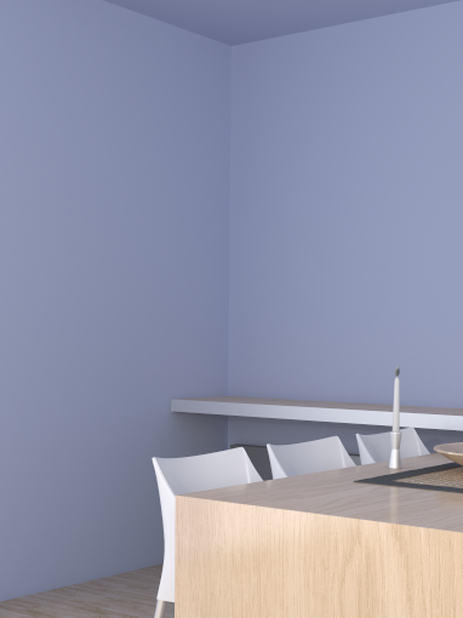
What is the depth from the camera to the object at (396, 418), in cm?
364.7
